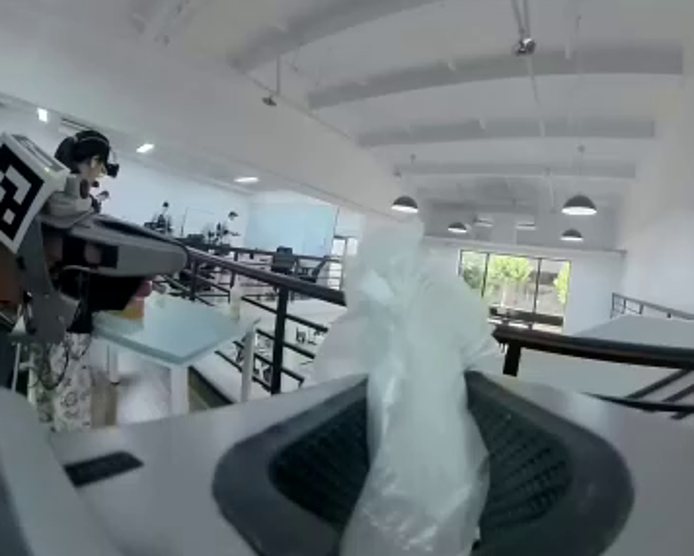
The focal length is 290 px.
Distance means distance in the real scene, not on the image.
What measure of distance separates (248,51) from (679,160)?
223.48 inches

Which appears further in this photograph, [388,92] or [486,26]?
[388,92]

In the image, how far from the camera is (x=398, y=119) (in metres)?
4.597

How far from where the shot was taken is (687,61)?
1135 millimetres

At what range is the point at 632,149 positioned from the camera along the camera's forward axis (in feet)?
9.682

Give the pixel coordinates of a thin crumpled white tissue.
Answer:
(392, 299)

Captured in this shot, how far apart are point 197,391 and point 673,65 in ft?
17.861

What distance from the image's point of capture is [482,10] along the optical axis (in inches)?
72.83

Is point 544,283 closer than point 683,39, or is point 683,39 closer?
point 683,39

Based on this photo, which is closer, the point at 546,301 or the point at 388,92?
the point at 388,92

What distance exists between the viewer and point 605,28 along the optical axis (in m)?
1.417

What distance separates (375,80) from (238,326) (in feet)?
12.266

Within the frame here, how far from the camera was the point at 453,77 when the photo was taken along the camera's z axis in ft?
9.738

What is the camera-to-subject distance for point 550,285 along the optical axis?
581.4cm

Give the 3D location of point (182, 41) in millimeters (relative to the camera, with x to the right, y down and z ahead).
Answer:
(-2460, -2962, 3184)

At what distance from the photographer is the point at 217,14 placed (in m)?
2.599

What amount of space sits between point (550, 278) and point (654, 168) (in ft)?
11.742

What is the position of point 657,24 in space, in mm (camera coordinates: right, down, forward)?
(2661, -2231, 1035)
